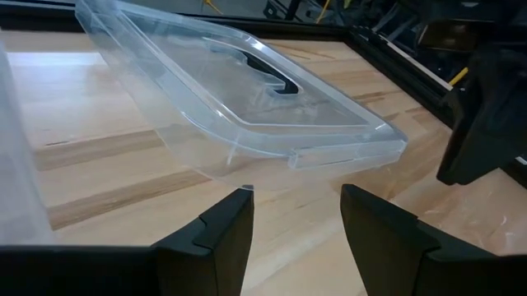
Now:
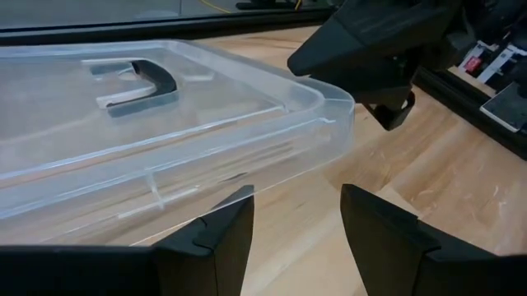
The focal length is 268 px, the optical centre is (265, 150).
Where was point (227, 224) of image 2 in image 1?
on the gripper
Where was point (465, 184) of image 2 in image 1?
[472, 210]
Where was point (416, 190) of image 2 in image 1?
[421, 209]
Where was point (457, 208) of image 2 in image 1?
[463, 232]
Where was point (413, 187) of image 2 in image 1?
[418, 205]
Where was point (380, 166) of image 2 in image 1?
[385, 180]
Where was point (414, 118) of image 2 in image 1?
[422, 140]
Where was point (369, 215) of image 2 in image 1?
on the gripper
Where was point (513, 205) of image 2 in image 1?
[521, 238]
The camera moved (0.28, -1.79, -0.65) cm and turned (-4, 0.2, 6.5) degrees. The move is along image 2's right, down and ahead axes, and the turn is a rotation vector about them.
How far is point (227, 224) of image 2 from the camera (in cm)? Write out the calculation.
In image 1: it moves with the camera, so can't triangulate
Depth by eye: about 7.1 cm
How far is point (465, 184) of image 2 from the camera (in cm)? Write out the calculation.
In image 1: (472, 210)
Lens distortion: small
Corrected for the turn = (472, 210) rotated by (4, -0.2, -6.5) degrees = (473, 167)
Parallax in y = 167 - 184 = -17 px
Pixels from centre = 167 - 150 = 17 px
Depth = (focal length * move down - pixels from centre * move ahead) / parallax = (268 * (-1.79) - 17 * (-0.65)) / (-17) = (-479.72 - (-11.05)) / (-17) = -468.67 / (-17) = 27.6 cm
